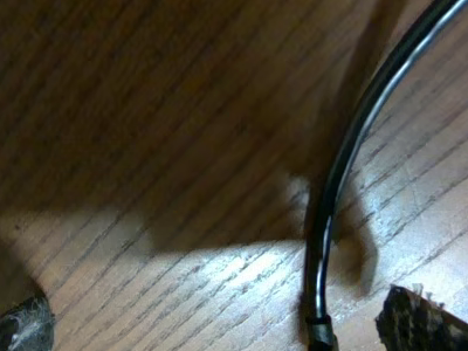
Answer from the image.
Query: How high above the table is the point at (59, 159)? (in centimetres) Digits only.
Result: 0.0
